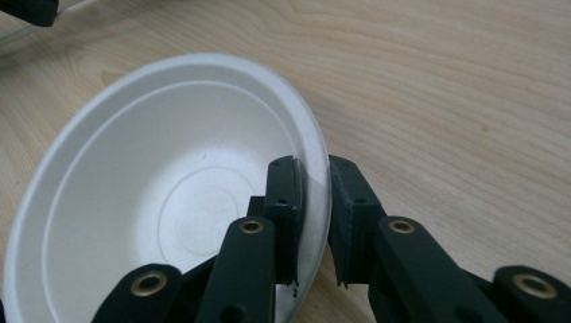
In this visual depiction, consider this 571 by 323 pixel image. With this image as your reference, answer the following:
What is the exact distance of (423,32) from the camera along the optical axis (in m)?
0.178

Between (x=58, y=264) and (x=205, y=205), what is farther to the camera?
(x=205, y=205)

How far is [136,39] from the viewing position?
9.50 inches

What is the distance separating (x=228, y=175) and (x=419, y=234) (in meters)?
0.114

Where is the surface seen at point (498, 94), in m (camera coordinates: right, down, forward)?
(0.109, -0.034, 0.148)

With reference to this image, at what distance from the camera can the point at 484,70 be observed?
15.6 centimetres

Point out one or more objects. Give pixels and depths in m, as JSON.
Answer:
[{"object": "white bowl", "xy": [167, 222], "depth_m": 0.155}]

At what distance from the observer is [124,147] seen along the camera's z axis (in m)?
0.158

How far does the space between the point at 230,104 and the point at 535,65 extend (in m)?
0.159

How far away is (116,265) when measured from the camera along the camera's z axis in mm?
137

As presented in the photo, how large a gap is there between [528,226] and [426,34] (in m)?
0.120

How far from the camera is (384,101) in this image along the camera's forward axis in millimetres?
161

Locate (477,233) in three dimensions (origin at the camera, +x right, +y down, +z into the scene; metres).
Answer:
(0.081, 0.030, 0.122)

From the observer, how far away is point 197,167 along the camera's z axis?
0.543 ft

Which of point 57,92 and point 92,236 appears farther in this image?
point 57,92

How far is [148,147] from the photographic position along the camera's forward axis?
163 mm

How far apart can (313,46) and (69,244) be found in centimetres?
17.2

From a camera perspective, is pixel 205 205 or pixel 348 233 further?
pixel 205 205
